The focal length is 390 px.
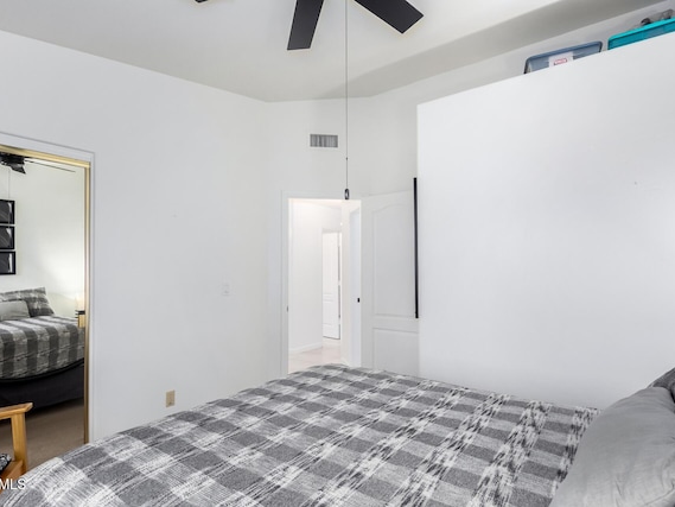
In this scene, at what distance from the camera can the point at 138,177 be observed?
9.65ft

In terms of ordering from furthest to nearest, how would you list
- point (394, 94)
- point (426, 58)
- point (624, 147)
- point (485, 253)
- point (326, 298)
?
1. point (326, 298)
2. point (394, 94)
3. point (426, 58)
4. point (485, 253)
5. point (624, 147)

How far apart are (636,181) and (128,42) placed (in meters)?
3.14

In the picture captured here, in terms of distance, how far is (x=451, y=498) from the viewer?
3.27 feet

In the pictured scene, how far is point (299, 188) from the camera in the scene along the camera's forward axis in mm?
3827

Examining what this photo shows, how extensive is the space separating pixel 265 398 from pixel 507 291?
1.55 m

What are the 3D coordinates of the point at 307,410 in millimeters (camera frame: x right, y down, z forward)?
(-122, 637, 1591)

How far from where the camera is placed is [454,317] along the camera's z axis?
8.47 ft

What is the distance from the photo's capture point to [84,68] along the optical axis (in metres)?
2.67

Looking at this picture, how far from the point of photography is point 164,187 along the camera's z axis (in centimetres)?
309

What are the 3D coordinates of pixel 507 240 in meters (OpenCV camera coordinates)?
(1.02, -0.08, 2.40)

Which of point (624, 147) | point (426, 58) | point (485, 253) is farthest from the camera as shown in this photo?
point (426, 58)

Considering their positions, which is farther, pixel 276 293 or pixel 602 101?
pixel 276 293

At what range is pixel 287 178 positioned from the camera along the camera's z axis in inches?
151

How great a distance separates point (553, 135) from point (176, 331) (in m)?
2.96

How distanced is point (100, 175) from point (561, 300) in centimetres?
310

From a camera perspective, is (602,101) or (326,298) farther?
(326,298)

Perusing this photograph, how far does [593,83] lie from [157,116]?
116 inches

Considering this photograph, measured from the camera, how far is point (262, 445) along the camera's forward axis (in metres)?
1.27

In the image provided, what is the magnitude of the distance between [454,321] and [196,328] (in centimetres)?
208

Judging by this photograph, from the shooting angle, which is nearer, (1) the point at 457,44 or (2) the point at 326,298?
(1) the point at 457,44

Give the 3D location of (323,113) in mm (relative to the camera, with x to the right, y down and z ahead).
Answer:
(-144, -1375, 3849)

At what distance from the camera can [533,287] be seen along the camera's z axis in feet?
7.56
